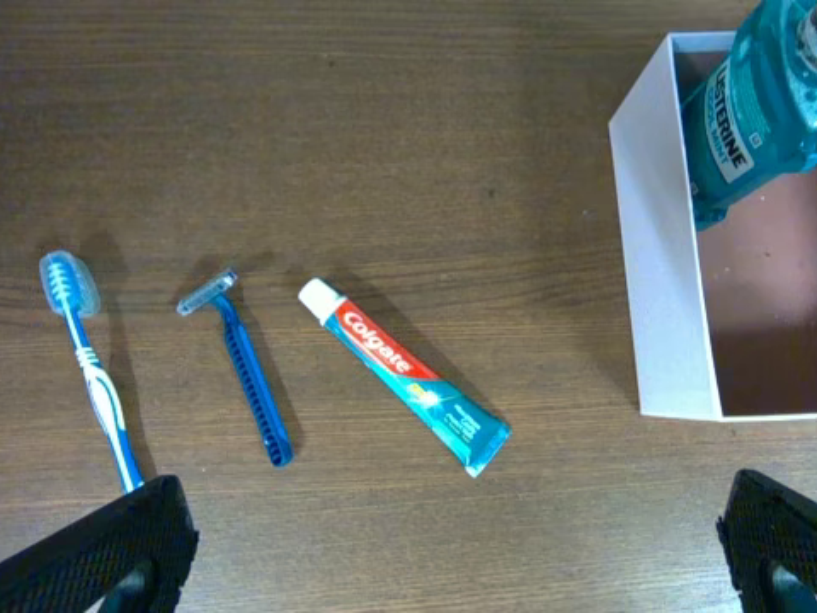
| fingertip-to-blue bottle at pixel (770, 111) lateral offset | 0.132 m right |
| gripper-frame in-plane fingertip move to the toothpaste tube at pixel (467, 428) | 0.003 m right and 0.128 m down |
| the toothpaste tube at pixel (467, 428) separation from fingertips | 0.222 m |
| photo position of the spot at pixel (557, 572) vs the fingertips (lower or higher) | lower |
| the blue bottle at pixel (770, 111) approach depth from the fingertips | 0.178 m |
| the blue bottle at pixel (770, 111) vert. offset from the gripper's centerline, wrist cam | 0.044 m up |
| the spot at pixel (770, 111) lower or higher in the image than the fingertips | higher |
